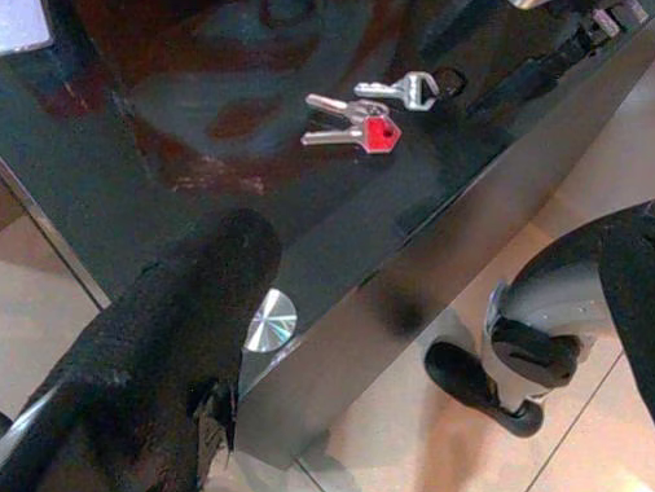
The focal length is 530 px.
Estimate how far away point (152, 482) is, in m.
0.063
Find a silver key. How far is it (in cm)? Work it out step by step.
Position in the image: (407, 91)
Endpoints: (355, 91), (438, 91)
Size in pixels = 438 - 355 = 83 px
True size: about 4.5 cm
Depth = focal length * true size / size in pixels = 530 * 4.5 / 83 = 28.7 cm
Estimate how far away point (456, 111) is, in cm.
28.1
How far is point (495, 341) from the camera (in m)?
0.489
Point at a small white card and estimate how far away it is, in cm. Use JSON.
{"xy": [8, 17], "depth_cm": 28.6}
